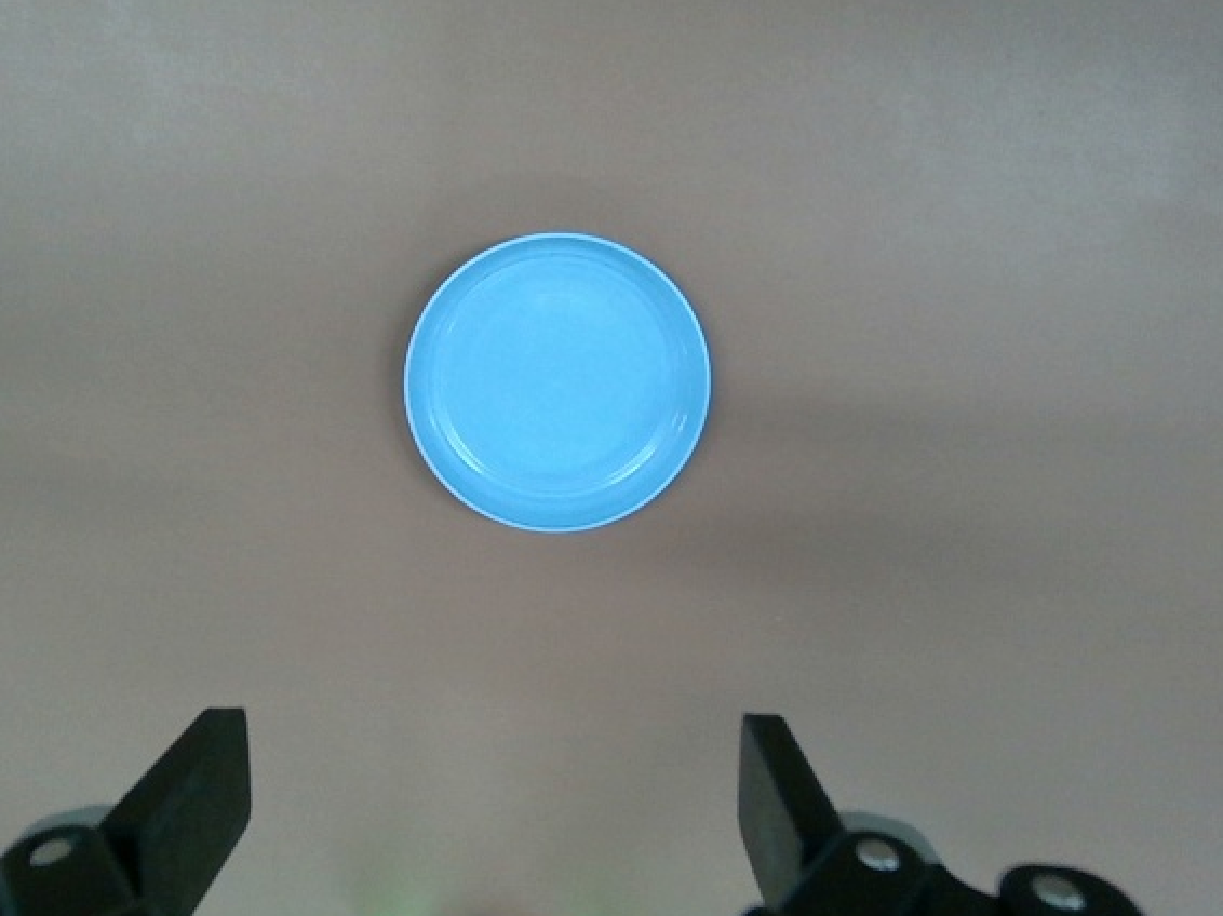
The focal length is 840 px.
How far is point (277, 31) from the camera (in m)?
0.500
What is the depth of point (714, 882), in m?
0.673
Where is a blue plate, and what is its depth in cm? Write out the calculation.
Pixel: (558, 381)
Endpoints: (402, 383), (711, 383)
Span in pixels = 711 - 402 = 309 px
Physical span ≈ 20.0 cm
Distance from the camera = focal length · physical span / span in pixels = 840 · 20.0 / 309 = 54.4 cm
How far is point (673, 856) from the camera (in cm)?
66.5
